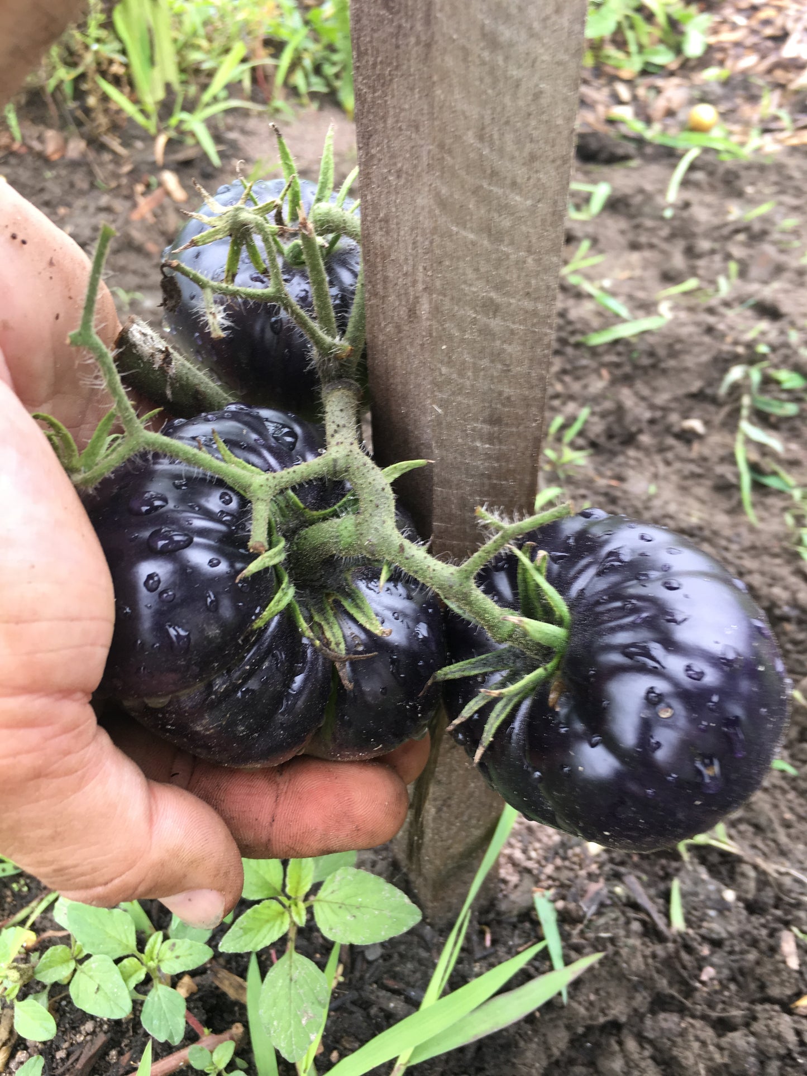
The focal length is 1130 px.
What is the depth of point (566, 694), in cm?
24.5
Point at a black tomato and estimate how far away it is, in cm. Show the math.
Pixel: (205, 598)
Edge pixels: (186, 421), (225, 763)
Size in the image = √((225 - 186)² + (763 - 421)²) = 344 px
True size ≈ 7.3 cm
Distance = focal length · true size / size in the image = 1130 · 7.3 / 344 = 24.0 cm
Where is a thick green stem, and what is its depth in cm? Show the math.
Pixel: (318, 277)
Edge pixels: (301, 206), (330, 336)
Size in the image = √((330 - 301)² + (336 - 206)²) = 133 px
True size ≈ 3.0 cm
Distance = focal length · true size / size in the image = 1130 · 3.0 / 133 = 25.5 cm
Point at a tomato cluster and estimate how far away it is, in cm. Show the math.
Pixel: (285, 687)
Edge pixels: (108, 477), (764, 773)
Size in the image = √((764 - 108)² + (773 - 477)²) = 720 px
True size ≈ 15.5 cm
Distance = focal length · true size / size in the image = 1130 · 15.5 / 720 = 24.3 cm
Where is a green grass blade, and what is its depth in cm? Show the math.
Pixel: (501, 1010)
Edge pixels: (409, 1062), (602, 955)
Size in the image = √((602 - 409)² + (1062 - 955)²) = 221 px
True size ≈ 5.8 cm
Distance = focal length · true size / size in the image = 1130 · 5.8 / 221 = 29.7 cm
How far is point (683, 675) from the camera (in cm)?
23.0
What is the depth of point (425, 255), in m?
0.228
